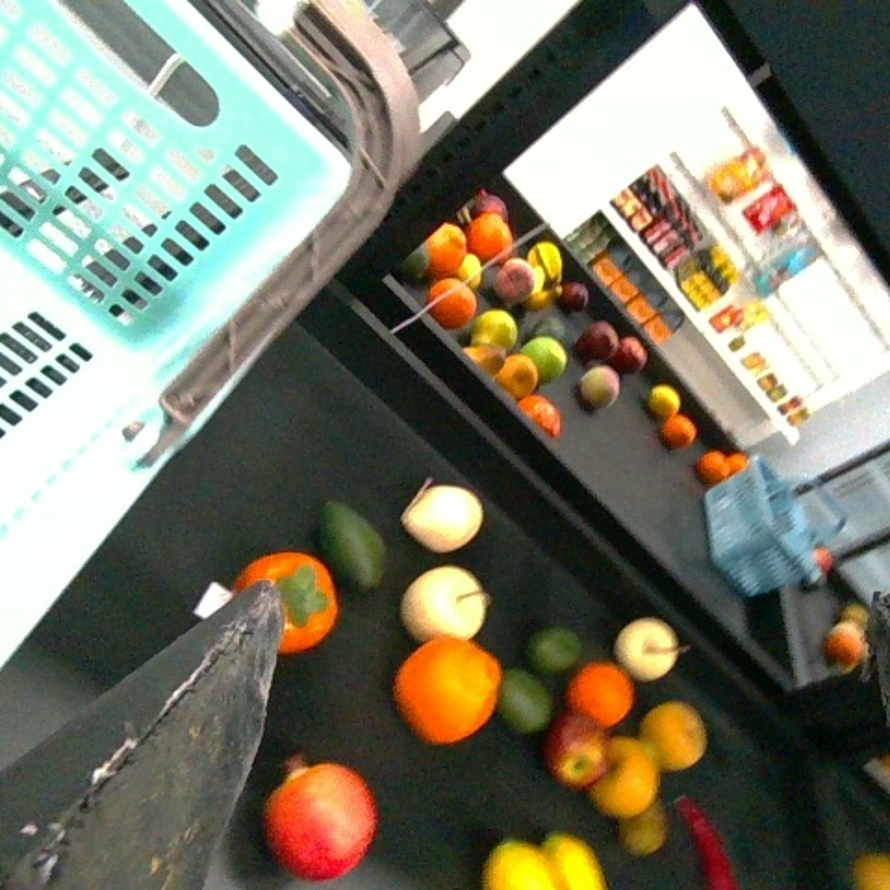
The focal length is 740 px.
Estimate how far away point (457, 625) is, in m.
0.75
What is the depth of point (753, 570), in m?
1.59
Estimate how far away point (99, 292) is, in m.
0.45
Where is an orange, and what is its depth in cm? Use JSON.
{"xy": [445, 685], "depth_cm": 67.4}
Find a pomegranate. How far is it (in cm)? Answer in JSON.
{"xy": [317, 816], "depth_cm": 52.0}
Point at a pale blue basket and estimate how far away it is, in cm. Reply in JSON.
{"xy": [762, 542], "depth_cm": 154.6}
